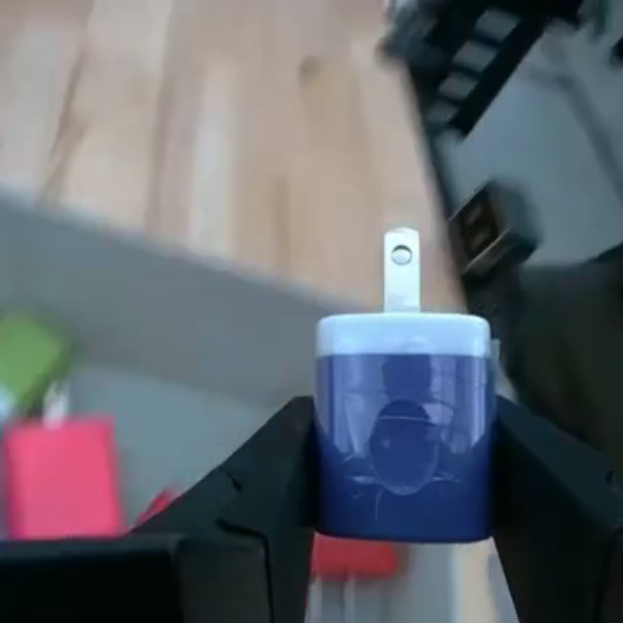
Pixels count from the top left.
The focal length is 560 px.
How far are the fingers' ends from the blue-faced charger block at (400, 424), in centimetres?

Around 2.5 centimetres, I'd say.

